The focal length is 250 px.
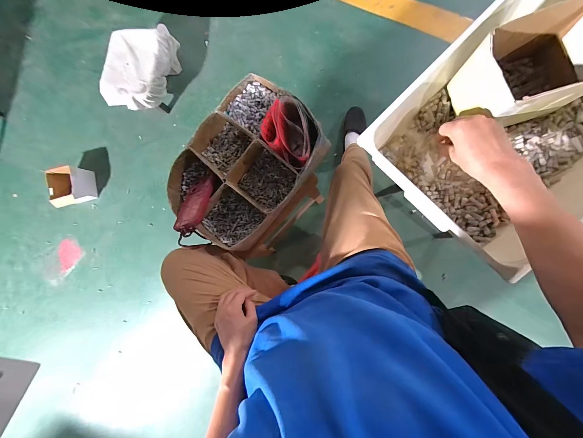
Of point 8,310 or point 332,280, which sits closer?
point 332,280

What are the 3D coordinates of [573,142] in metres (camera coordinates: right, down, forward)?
(0.460, -0.125, 0.414)

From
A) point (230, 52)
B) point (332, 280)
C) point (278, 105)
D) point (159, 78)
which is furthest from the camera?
point (230, 52)

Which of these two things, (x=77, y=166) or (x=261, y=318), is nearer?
(x=261, y=318)

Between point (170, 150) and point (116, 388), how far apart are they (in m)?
1.329

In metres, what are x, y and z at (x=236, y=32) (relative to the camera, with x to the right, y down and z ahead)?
(-0.241, -0.814, 1.112)

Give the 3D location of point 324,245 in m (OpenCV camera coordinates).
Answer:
(0.073, 0.057, 0.560)

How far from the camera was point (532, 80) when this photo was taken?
1.349ft

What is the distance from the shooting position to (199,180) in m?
0.677

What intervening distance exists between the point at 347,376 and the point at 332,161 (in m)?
0.886

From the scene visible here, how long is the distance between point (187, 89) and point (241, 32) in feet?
1.117

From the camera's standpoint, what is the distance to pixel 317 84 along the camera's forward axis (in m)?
1.065

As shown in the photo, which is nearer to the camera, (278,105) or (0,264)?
(278,105)

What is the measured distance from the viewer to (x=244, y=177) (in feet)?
2.196

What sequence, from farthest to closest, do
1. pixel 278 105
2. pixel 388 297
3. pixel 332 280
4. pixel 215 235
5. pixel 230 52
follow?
pixel 230 52 → pixel 215 235 → pixel 278 105 → pixel 332 280 → pixel 388 297

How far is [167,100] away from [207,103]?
0.563 feet

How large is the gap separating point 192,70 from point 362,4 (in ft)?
2.574

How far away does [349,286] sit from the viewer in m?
0.433

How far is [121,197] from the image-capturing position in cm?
116.1

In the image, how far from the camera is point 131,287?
3.890ft

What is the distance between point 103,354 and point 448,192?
1.676 m

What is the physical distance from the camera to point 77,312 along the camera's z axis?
50.88 inches

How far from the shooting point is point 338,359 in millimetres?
266
